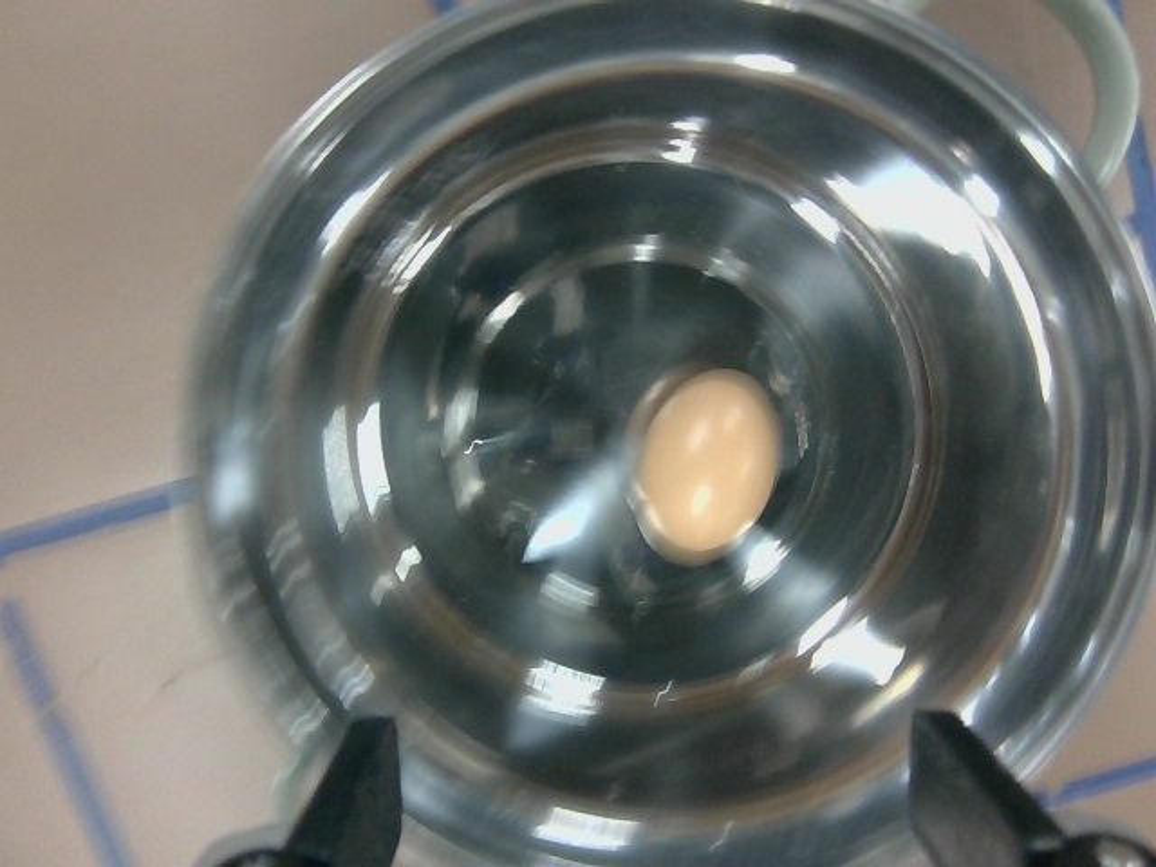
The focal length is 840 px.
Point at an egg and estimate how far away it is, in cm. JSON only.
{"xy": [689, 477], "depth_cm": 29.3}
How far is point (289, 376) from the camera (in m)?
0.230
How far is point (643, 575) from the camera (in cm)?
31.6
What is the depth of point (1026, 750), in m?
0.231
